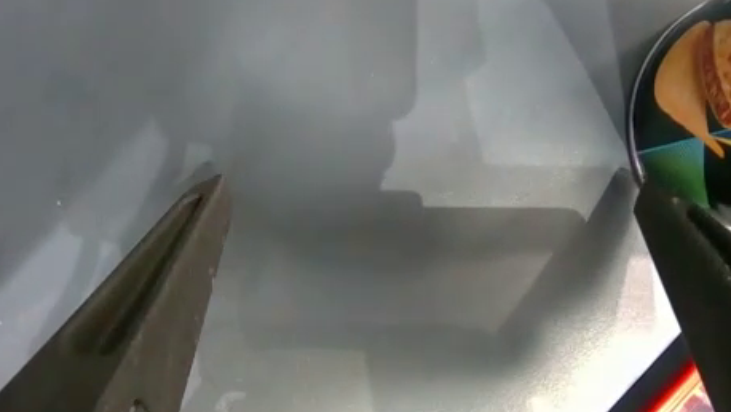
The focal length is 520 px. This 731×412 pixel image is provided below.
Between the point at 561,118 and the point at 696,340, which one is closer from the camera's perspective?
the point at 696,340

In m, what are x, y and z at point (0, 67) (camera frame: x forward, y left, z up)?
(0.153, 0.101, 0.038)

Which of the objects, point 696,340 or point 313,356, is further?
point 313,356

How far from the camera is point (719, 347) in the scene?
92 mm

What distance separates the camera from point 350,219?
143 mm

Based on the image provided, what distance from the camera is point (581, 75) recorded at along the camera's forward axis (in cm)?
13.8

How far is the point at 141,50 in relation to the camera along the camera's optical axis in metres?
0.15

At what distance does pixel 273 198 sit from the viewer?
145 millimetres

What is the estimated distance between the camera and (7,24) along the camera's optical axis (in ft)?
0.50

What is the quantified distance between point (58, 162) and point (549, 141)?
0.444 feet

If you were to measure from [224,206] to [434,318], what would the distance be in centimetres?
6.1

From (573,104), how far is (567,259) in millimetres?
42

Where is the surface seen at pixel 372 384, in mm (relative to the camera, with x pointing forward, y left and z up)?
(140, -2, -48)

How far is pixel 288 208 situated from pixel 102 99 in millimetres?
60

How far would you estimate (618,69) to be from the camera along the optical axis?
13.8 cm

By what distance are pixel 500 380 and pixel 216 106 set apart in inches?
4.24

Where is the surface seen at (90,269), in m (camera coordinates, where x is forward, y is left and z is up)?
(0.149, 0.076, -0.018)

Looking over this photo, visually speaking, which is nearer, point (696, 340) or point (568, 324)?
point (696, 340)

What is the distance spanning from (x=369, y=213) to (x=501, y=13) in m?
0.06

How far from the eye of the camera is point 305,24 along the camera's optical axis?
14.6cm

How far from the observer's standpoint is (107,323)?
8.8 cm
